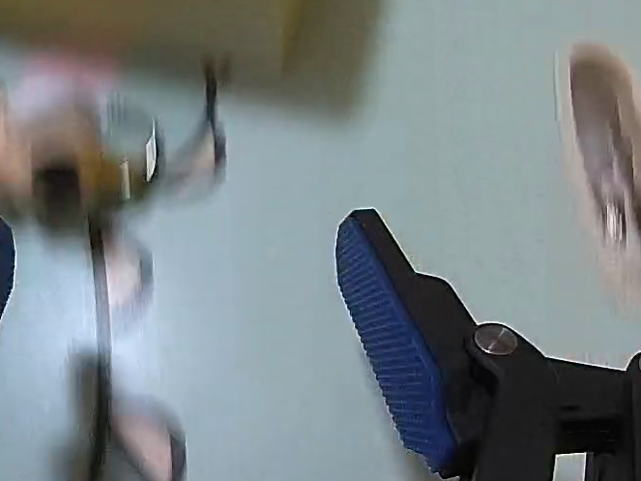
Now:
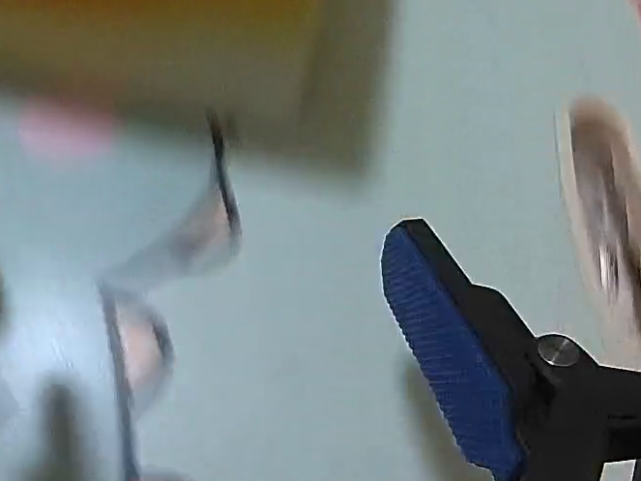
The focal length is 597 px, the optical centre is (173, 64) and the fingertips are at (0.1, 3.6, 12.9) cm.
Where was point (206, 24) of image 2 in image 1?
out of view
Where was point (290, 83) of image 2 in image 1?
[275, 25]
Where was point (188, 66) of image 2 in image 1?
[179, 11]
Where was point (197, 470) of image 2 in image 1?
[174, 397]
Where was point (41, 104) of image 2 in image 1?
[45, 54]
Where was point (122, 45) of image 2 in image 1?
out of view
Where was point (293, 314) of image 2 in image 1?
[274, 248]
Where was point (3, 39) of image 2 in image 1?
out of view
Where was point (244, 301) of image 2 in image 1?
[228, 236]
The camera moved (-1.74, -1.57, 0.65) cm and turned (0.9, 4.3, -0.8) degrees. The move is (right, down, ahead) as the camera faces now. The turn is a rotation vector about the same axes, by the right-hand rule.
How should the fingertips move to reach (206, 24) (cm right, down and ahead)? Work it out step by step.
In image 1: out of view, so can't triangulate
Depth by eye ~ 17.4 cm
Right of the camera = (x - centre x) * depth / focal length = (206 - 173) * 17.4 / 597 = 1.0 cm
Down from the camera = (y - centre y) * depth / focal length = (24 - 64) * 17.4 / 597 = -1.2 cm
Offset = (right, down, depth) - fingertips = (1.0, -1.2, 17.4) - (0.1, 3.6, 12.9) = (0.9, -4.8, 4.5) cm
If I closed now, would that point be between the fingertips? no
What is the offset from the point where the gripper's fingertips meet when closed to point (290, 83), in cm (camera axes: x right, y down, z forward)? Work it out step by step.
In image 1: (275, 25)
Lens distortion: small
Without the rotation = (275, 25) rotated by (-0.9, -4.3, 0.8) degrees = (230, 36)
Shift in x = 230 - 290 = -60 px
Pixels from centre = 230 - 173 = 57 px
Depth = (focal length * move right - pixels from centre * move ahead) / shift = (597 * (-1.74) - 57 * 0.65) / (-60) = (-1038.78 - 37.05) / (-60) = -1075.83 / (-60) = 17.9 cm
Right of the camera = (x - centre x) * depth / focal length = (290 - 173) * 17.9 / 597 = 3.5 cm
Down from the camera = (y - centre y) * depth / focal length = (83 - 64) * 17.9 / 597 = 0.6 cm
Offset = (right, down, depth) - fingertips = (3.5, 0.6, 17.9) - (0.1, 3.6, 12.9) = (3.4, -3.0, 5.0) cm
If I closed now, would that point be between the fingertips? no
